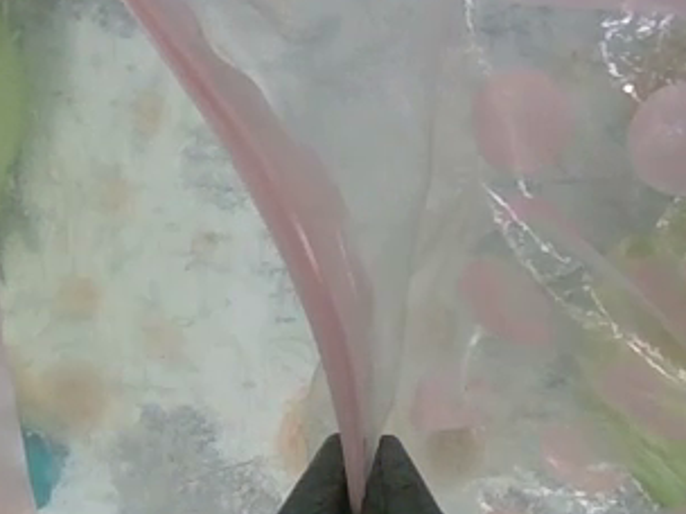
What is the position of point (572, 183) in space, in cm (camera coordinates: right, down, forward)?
(7.6, -2.4, 32.6)

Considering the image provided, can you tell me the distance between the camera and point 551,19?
33.2 cm

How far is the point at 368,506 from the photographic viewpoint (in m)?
0.111

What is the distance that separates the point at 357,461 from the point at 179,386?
258 mm

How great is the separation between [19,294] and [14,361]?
2.7cm

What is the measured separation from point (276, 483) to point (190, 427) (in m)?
0.040

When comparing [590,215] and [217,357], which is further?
[217,357]

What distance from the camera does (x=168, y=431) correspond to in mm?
372

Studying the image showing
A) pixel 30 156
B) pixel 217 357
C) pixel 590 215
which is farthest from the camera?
pixel 30 156

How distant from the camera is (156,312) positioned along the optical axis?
375mm

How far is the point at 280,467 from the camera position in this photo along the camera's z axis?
0.358 metres

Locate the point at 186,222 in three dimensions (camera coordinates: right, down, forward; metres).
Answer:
(-0.059, -0.013, 0.372)

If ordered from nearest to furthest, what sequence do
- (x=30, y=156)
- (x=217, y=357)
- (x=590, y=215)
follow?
(x=590, y=215), (x=217, y=357), (x=30, y=156)

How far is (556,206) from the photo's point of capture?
0.327 m

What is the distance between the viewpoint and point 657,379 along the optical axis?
0.319m

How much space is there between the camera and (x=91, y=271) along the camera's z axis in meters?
0.383

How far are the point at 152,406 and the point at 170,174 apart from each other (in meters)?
0.089

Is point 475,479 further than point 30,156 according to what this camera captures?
No

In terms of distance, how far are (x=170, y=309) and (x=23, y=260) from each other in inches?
2.63

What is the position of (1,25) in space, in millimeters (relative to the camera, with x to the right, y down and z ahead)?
(-134, -90, 395)

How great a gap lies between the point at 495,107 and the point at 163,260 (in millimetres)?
137

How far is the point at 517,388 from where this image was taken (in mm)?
332
